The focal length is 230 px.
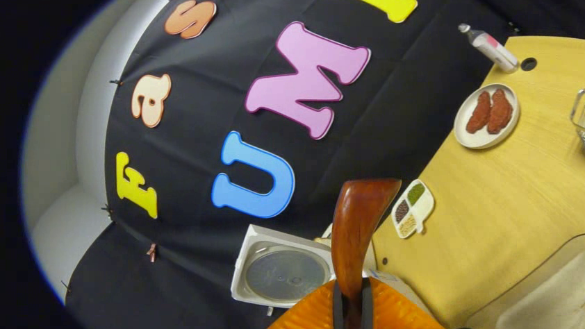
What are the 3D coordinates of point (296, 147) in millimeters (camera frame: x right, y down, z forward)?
(11, -64, 739)

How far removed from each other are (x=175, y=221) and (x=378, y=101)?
94.8cm

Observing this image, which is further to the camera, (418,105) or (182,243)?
(182,243)

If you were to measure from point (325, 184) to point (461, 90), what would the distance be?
61.9 centimetres

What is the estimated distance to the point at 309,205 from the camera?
81.1 centimetres

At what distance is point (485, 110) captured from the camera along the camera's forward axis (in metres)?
0.37

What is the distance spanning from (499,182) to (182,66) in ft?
3.45

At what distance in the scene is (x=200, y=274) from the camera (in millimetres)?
841

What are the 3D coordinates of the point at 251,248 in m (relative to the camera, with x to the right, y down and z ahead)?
(-0.092, 0.187, 0.414)

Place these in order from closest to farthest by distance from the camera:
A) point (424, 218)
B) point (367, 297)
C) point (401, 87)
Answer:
point (367, 297), point (424, 218), point (401, 87)

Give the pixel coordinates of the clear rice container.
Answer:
(555,305)

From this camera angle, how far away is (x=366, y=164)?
0.71 metres

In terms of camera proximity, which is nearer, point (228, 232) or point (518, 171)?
point (518, 171)

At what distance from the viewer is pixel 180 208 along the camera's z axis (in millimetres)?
829

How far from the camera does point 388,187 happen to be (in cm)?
9.7

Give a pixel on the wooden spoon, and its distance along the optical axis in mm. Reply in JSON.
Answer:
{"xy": [353, 232], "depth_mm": 97}

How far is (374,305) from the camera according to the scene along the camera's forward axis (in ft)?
0.28

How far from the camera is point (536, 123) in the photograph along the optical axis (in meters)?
0.22

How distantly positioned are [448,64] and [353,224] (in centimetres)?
75.9
